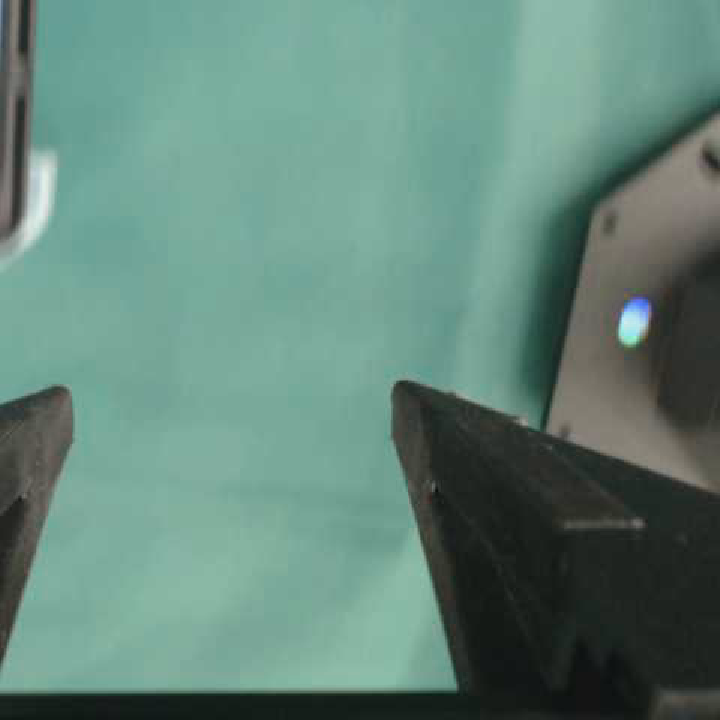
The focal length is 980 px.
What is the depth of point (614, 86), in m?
0.353
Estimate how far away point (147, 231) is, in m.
0.374
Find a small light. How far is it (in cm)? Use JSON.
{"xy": [645, 321], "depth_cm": 35.5}
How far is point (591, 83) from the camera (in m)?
0.353
